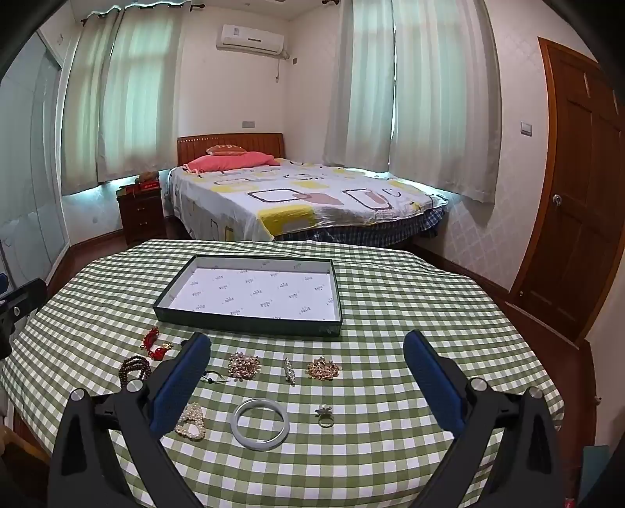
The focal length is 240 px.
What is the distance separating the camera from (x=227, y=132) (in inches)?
92.95

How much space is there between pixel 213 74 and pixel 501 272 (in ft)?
10.95

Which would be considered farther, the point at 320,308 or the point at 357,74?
the point at 357,74

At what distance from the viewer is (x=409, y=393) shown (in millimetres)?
273

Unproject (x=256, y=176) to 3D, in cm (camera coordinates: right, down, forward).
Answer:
(-33.2, -62.9, 153.1)

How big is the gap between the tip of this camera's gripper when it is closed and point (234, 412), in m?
0.20

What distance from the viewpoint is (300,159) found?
2.65 meters

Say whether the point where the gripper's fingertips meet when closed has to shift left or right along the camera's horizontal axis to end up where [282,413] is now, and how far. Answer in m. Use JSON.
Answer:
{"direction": "left", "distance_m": 0.028}

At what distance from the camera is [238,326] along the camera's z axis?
36.5cm

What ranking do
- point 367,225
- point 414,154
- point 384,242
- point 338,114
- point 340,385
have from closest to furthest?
point 340,385
point 367,225
point 384,242
point 414,154
point 338,114

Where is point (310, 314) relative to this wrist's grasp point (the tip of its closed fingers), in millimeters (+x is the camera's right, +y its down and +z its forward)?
(8, 44, 290)

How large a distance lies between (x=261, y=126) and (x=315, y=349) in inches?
117.22

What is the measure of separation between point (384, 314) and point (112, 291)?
61.0cm

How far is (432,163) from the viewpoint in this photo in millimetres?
1392

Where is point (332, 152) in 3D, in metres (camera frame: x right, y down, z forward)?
(0.264, -1.127, 2.137)

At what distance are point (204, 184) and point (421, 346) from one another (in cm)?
143.2

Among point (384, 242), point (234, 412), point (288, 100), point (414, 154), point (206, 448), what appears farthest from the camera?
point (288, 100)

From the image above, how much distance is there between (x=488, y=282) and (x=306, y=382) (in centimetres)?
168.5

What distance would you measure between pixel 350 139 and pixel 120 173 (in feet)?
7.38

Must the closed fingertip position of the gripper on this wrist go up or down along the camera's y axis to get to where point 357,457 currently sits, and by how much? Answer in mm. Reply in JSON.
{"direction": "down", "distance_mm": 171}

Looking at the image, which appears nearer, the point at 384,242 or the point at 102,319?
the point at 102,319

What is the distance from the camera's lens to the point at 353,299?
0.47m

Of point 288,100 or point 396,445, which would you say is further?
point 288,100

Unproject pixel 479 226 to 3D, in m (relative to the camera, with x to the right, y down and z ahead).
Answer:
(1.215, -0.294, 1.331)

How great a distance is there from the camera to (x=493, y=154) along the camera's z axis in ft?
3.42

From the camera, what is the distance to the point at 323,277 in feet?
1.75

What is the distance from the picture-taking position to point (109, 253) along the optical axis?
1.68m
